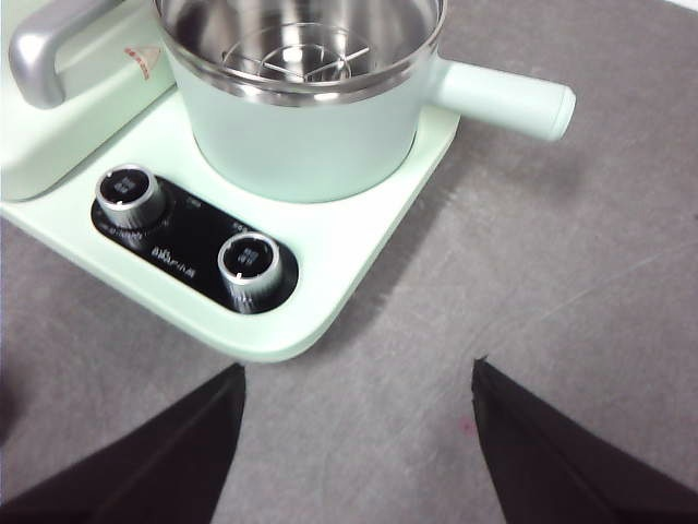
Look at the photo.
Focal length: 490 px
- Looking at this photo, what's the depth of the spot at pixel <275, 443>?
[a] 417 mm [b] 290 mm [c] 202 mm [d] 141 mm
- [b]
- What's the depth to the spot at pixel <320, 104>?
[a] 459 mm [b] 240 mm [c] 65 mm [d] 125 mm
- [b]
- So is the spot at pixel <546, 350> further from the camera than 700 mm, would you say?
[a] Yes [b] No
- [b]
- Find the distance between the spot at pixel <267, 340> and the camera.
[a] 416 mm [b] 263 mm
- [b]
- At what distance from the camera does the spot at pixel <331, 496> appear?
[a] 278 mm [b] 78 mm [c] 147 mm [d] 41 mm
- [a]
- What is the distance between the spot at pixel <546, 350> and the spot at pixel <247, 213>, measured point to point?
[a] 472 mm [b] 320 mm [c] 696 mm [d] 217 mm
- [d]
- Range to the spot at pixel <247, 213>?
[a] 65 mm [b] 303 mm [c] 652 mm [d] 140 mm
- [b]
